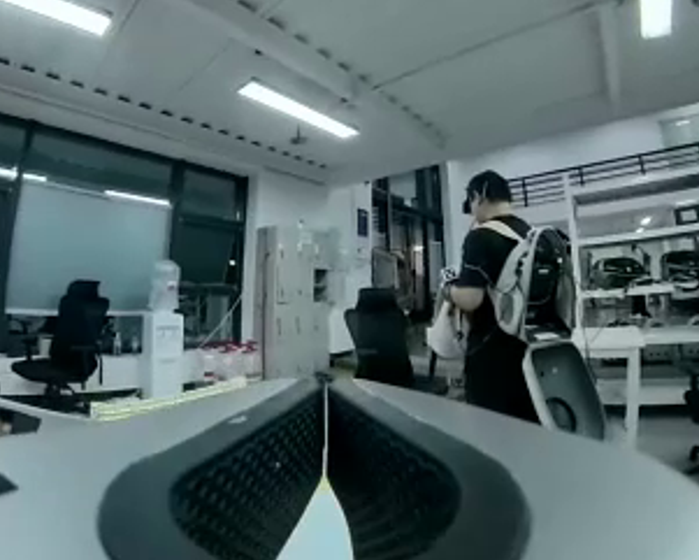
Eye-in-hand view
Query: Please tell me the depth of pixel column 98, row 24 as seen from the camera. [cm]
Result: 142
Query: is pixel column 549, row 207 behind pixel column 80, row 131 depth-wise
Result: Yep
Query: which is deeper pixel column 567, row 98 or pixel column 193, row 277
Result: pixel column 193, row 277
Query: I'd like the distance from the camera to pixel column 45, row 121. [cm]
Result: 272
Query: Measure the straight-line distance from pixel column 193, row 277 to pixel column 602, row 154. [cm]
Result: 821
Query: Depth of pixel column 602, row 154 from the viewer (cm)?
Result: 642
